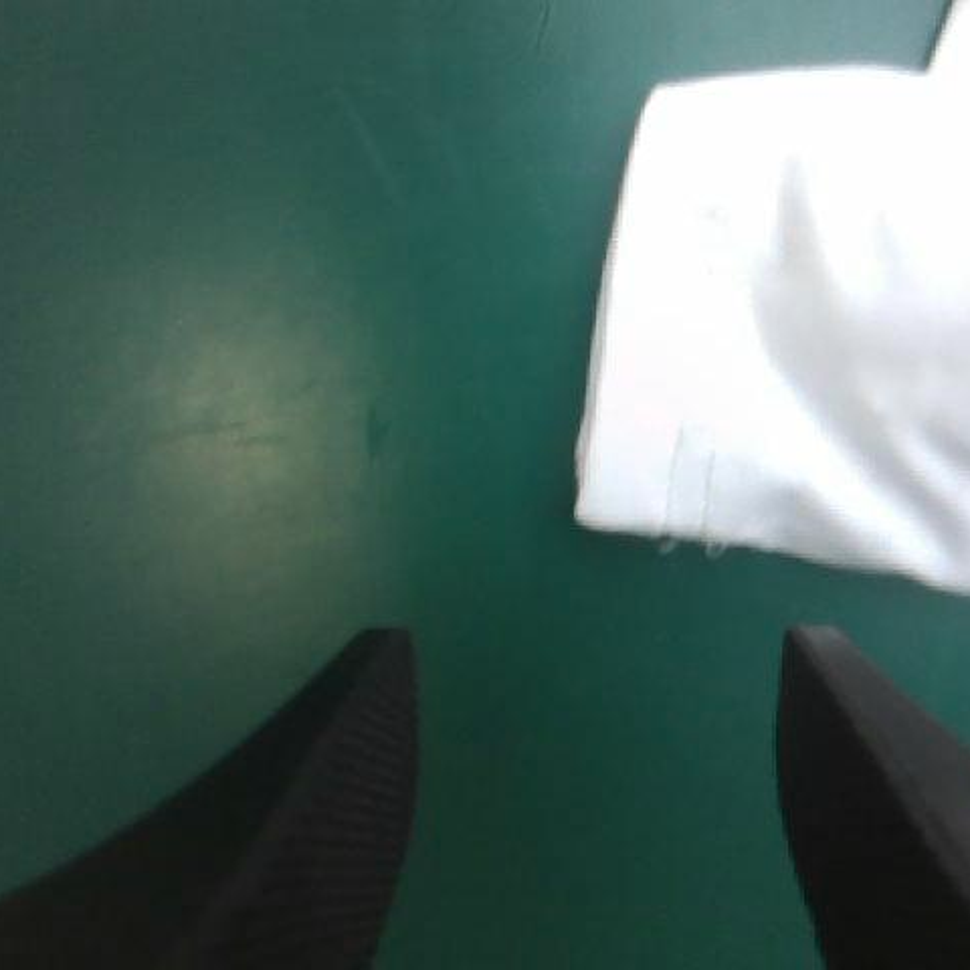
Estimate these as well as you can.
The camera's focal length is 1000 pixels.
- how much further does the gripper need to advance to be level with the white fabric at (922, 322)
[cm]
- Roughly 5.1 centimetres ahead of the tips.
